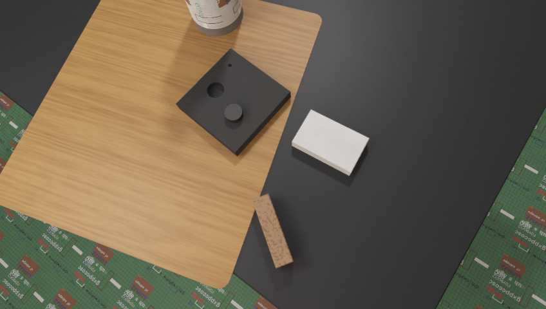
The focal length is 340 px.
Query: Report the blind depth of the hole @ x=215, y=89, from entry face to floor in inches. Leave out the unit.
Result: 0.3
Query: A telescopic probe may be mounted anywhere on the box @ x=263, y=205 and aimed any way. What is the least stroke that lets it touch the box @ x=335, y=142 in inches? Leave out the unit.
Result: 2.6
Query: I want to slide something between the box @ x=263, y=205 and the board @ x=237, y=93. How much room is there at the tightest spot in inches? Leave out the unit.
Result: 2.4
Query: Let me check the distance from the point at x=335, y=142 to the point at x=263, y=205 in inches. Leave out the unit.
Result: 4.3
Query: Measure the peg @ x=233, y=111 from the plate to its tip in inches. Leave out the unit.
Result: 0.4
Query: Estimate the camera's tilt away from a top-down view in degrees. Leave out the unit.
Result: 18
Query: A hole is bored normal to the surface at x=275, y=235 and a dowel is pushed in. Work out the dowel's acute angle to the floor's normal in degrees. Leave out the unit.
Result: 0
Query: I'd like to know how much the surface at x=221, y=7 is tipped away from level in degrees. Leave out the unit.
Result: 90
